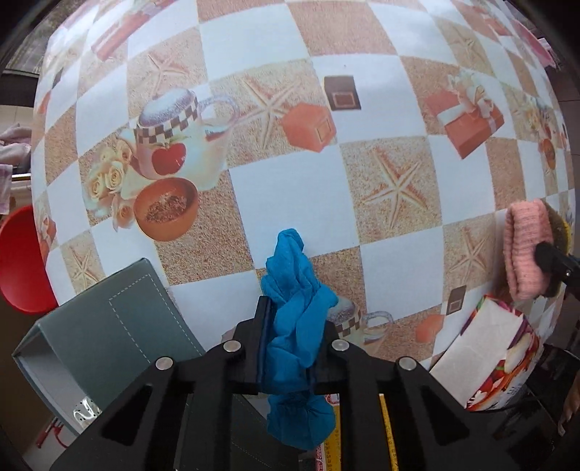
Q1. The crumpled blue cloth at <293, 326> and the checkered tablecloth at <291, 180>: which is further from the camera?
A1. checkered tablecloth

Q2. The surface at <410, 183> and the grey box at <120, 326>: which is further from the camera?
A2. surface at <410, 183>

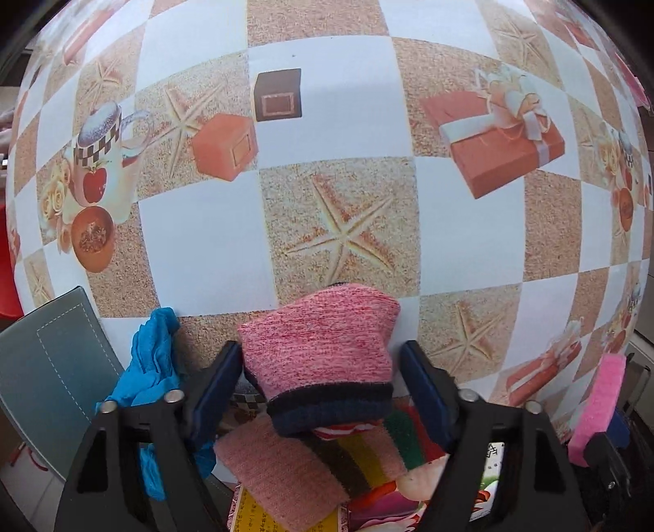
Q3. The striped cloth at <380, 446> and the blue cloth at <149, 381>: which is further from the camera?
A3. striped cloth

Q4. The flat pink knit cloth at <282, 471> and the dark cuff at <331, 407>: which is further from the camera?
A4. flat pink knit cloth

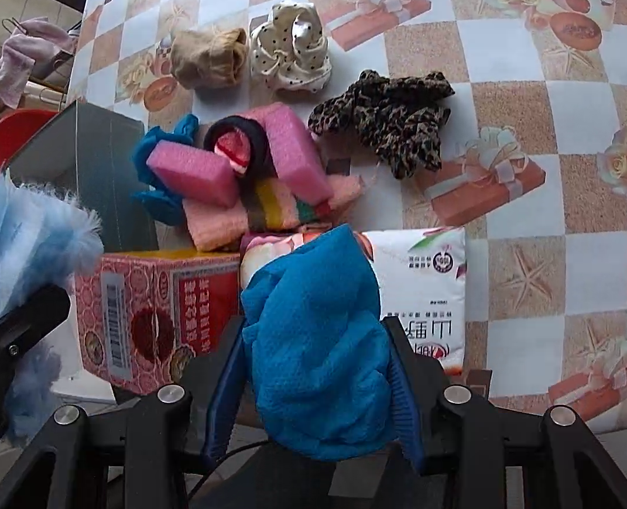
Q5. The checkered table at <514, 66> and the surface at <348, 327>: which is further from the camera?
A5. checkered table at <514, 66>

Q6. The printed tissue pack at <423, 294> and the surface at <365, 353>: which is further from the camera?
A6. printed tissue pack at <423, 294>

